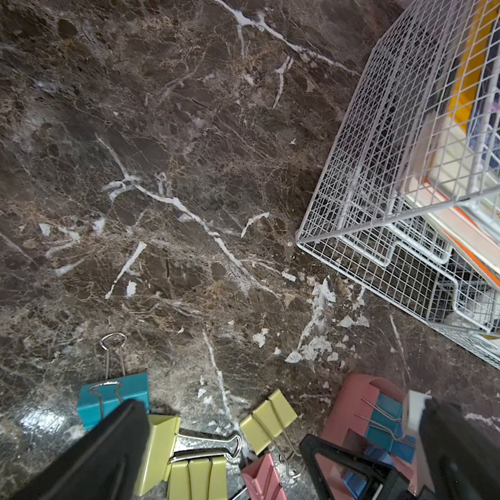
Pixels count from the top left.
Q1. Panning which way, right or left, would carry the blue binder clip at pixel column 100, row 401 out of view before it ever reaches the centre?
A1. right

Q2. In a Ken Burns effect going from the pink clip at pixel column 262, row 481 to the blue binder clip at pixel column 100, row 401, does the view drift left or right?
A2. left

